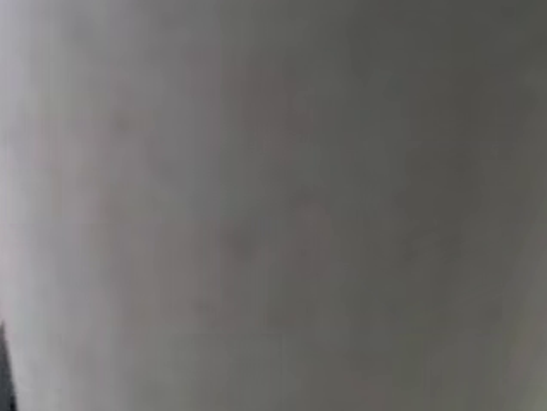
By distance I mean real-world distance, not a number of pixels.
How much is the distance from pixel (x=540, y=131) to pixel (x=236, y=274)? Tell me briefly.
About 1 in, straight-line.
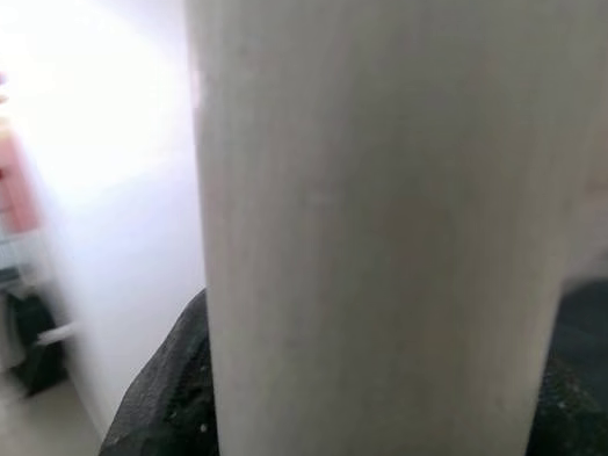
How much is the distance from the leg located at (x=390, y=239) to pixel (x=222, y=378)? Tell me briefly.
About 1 in, straight-line.
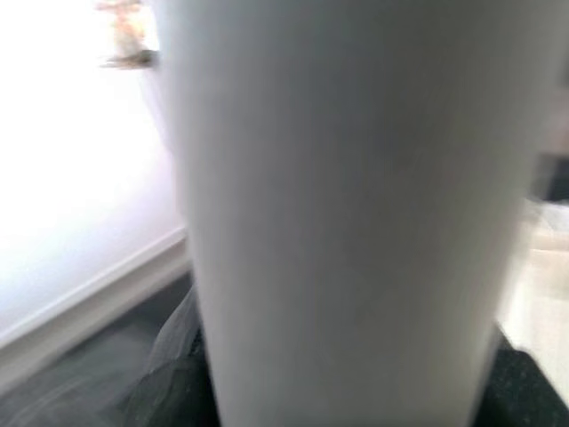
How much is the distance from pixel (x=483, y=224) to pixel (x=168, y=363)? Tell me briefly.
About 2 in, straight-line.
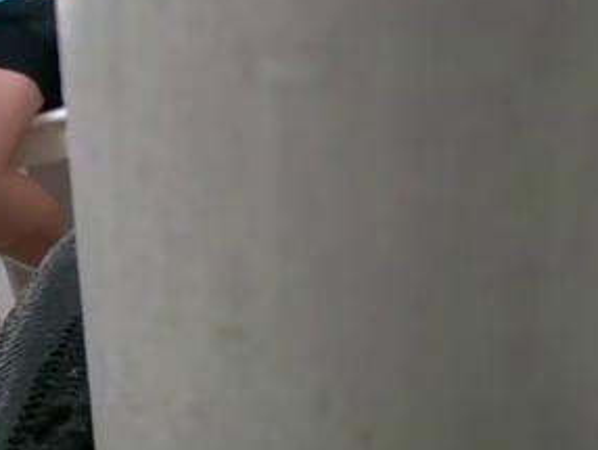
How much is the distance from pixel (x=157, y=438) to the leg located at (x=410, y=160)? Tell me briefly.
About 1 in, straight-line.
